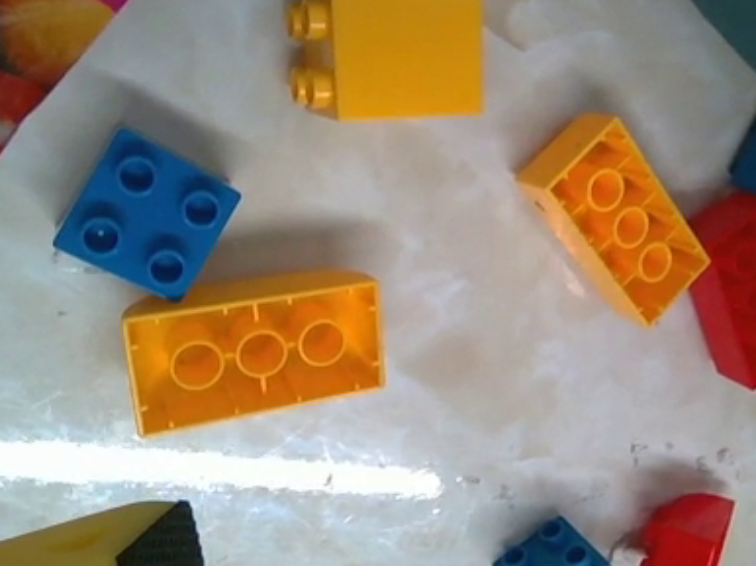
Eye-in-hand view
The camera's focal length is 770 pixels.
Splitting the photo into two halves along a vertical line through the gripper, is the blue brick at (149, 216) missing from the left or right part? -> Right
If the camera photo were rotated 360 degrees, which side of the orange-yellow brick at (594, 187) would the blue brick at (149, 216) appear on: left or right? -> Left
